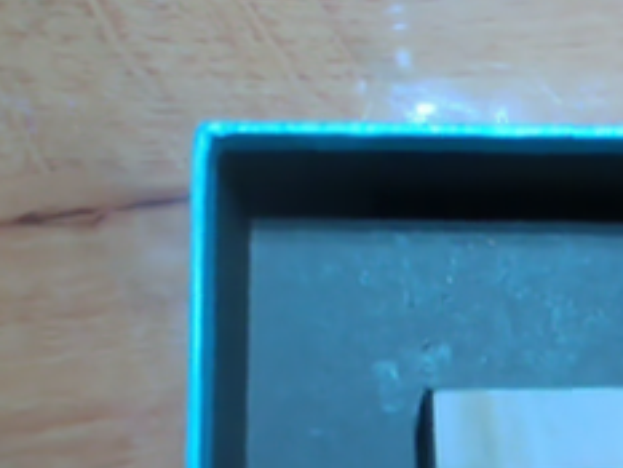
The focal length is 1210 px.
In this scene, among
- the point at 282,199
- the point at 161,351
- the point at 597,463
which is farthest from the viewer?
the point at 161,351

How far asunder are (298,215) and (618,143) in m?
0.09

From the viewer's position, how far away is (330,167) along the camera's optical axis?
0.826 ft

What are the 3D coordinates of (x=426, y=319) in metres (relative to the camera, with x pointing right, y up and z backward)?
(0.028, -0.021, -0.295)

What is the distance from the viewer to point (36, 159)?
313mm

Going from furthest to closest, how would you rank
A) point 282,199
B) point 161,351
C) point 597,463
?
point 161,351
point 282,199
point 597,463

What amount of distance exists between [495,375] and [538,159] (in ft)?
0.22

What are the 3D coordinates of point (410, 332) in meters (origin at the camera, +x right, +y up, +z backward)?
(0.024, -0.024, -0.295)

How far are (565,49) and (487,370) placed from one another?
0.09 m

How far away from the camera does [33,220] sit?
12.24 inches

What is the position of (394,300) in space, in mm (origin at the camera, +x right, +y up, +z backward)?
(20, -16, -296)

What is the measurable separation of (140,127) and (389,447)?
103 millimetres

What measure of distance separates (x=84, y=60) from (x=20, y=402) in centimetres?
8.8

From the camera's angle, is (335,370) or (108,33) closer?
(335,370)

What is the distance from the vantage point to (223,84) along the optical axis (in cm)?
31.2

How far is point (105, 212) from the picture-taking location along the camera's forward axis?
1.016ft

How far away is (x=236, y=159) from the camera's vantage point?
24.7 cm

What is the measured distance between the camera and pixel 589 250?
0.29 m

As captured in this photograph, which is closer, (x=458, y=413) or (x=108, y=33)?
(x=458, y=413)

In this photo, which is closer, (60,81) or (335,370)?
(335,370)

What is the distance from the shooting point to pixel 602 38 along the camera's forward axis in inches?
12.08

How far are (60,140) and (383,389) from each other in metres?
0.10

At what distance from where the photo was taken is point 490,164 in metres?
0.25
